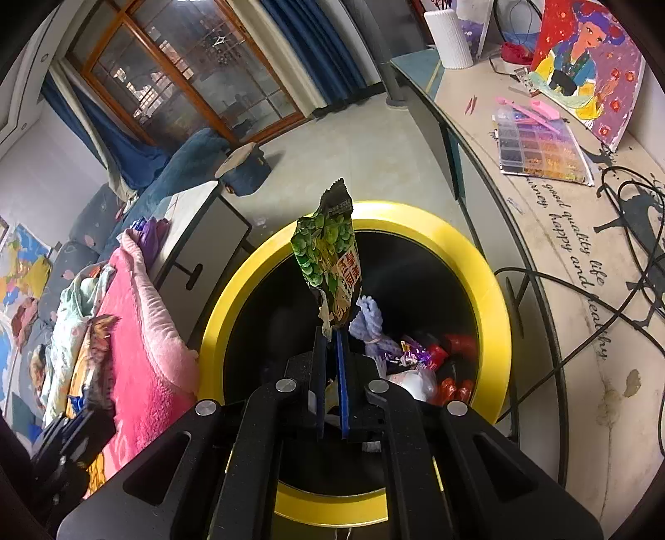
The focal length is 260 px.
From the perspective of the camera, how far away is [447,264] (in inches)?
7.06

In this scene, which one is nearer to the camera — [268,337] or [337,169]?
[268,337]

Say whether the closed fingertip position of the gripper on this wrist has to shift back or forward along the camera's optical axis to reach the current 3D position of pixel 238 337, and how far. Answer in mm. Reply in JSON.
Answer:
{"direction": "forward", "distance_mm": 130}

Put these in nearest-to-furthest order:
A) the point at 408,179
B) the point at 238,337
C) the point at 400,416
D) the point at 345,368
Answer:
the point at 400,416, the point at 345,368, the point at 238,337, the point at 408,179

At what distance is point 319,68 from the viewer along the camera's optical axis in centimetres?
133.1

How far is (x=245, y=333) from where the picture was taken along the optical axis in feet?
0.875

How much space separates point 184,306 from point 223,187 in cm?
106.1

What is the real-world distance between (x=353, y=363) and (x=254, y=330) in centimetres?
20.7

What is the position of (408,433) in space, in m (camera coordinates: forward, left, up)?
(0.056, -0.021, -0.043)

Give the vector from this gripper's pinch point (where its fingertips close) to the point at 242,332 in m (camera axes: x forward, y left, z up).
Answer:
(0.134, 0.097, -0.029)

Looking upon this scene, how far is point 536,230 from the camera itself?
0.682 ft

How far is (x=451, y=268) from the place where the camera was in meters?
0.173

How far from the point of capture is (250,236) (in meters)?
1.269

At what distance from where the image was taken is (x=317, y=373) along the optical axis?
3.41 inches

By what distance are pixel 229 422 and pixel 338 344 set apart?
5.5 centimetres

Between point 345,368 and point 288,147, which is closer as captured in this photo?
point 345,368

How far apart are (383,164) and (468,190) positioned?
0.701 m

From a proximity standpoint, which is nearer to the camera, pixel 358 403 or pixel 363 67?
pixel 358 403

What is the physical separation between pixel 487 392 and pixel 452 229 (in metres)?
0.112

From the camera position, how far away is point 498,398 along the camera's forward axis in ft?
0.330

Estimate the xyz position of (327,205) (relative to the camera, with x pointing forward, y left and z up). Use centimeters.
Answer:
(10.4, 0.1, 2.8)

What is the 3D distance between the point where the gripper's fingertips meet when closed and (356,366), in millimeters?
37

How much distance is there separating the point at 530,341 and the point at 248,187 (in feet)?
5.307

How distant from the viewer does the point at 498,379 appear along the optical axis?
107mm

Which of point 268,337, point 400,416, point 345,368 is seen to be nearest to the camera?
point 400,416

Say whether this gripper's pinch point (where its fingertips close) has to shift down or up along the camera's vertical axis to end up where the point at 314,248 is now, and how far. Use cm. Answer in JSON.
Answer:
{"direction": "up", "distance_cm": 4.6}

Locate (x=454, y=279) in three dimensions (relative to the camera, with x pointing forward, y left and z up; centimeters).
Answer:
(17.4, -9.2, -0.5)
